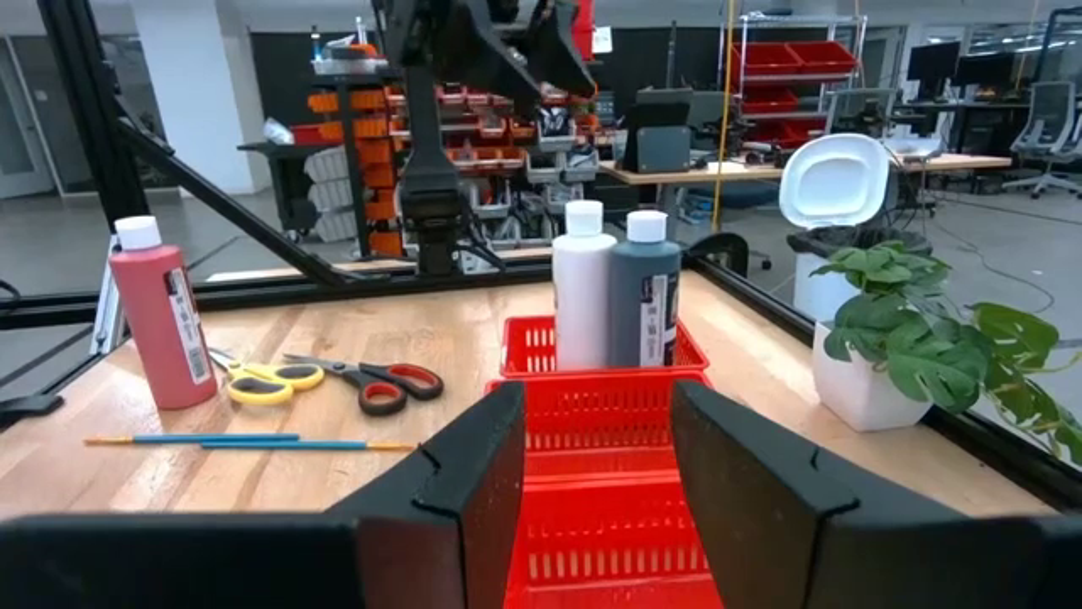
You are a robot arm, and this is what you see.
1. If I push the red paint bottle seen at [147, 264] from its left side, will it move toward the centre or away from the centre of the photo?
toward the centre
2. Tap the red paint bottle seen at [147, 264] on its right side, camera view. Does the red paint bottle seen at [147, 264] end up closer or farther, relative to the white bottle seen at [580, 247]?
farther
